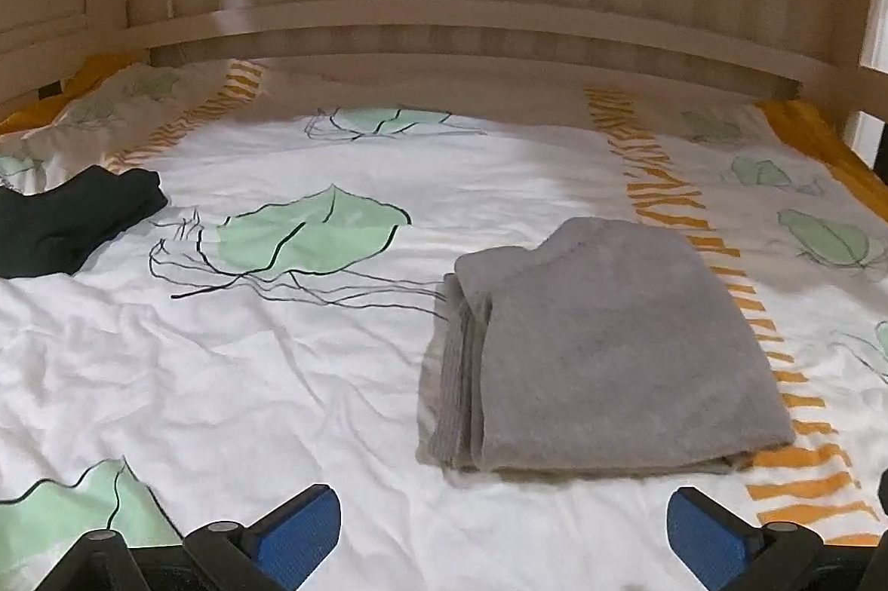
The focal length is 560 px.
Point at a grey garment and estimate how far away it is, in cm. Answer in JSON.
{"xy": [602, 353], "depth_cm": 32.6}
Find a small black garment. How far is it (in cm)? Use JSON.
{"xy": [62, 221], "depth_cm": 46.6}
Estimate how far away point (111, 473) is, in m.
0.266
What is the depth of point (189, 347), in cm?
38.2
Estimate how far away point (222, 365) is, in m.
0.367
